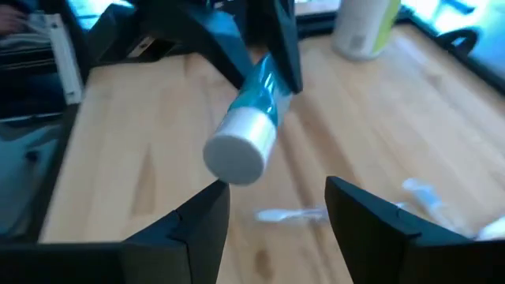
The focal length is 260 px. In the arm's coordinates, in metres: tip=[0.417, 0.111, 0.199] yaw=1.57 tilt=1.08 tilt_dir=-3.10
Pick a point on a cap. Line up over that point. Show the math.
Cap: pixel (241, 150)
Where the gripper would land: (282, 184)
Gap right in the picture: about -0.013 m
Gap up in the picture: about -0.005 m, after correcting for the viewing angle (in raw pixels, the point is above the landing spot)
Picture right, in the arm's axes = (cos(yaw), sin(yaw)) = (cos(1.57), sin(1.57)) = (0.001, 1.000)
Picture up, in the arm's axes = (-sin(yaw), cos(yaw)) = (-1.000, 0.001)
Move = gap right * picture right + gap up * picture up = -0.013 * (0.001, 1.000) + (-0.005) * (-1.000, 0.001) = (0.005, -0.013) m
New position = tip + move = (0.417, 0.111) + (0.005, -0.013) = (0.422, 0.098) m
Length of the move = sqrt(0.005^2 + (-0.013)^2) = 0.014 m
Lined up to begin with (within 0.02 m)? 0.014 < 0.02, so yes
